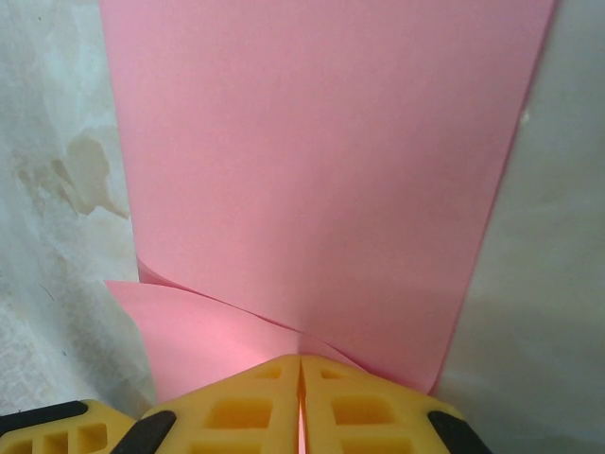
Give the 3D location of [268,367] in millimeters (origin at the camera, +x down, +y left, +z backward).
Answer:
(30, 7, -81)

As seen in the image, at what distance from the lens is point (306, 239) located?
0.253 ft

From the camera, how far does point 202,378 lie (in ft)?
0.392

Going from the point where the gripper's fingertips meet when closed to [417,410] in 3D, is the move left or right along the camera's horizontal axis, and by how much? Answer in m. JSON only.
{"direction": "right", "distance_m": 0.019}

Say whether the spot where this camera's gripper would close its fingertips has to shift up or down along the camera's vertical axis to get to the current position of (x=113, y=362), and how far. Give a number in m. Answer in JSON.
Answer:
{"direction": "down", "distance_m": 0.022}

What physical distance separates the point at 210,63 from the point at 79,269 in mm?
114

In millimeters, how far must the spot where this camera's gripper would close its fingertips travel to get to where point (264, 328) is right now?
15

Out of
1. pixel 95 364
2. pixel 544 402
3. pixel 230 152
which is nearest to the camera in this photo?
pixel 544 402

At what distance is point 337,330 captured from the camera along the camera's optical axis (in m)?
0.080

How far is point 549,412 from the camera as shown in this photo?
0.060m

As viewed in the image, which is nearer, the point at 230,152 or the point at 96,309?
the point at 230,152

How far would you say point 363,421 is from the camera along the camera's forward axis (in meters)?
0.072

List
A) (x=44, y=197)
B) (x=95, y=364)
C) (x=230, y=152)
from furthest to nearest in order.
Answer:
(x=95, y=364) > (x=44, y=197) > (x=230, y=152)

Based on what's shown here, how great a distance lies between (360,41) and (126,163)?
0.077 meters

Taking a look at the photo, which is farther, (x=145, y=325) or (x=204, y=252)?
(x=145, y=325)

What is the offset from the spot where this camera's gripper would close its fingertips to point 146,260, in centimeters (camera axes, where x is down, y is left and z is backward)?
(-2.6, 4.9, -2.3)

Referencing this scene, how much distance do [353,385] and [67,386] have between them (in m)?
0.213

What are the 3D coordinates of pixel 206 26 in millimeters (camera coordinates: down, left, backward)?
(-41, 19, -74)

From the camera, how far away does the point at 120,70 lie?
9.3 cm

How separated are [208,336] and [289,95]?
74 mm

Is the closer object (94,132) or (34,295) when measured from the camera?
(94,132)

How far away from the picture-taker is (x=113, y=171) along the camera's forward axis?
0.366 feet

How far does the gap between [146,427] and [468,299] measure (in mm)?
56

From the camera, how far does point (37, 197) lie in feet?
0.497

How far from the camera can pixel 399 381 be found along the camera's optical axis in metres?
0.075

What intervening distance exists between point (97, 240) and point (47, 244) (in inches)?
1.90

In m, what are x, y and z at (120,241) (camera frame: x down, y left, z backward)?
(0.004, 0.061, -0.123)
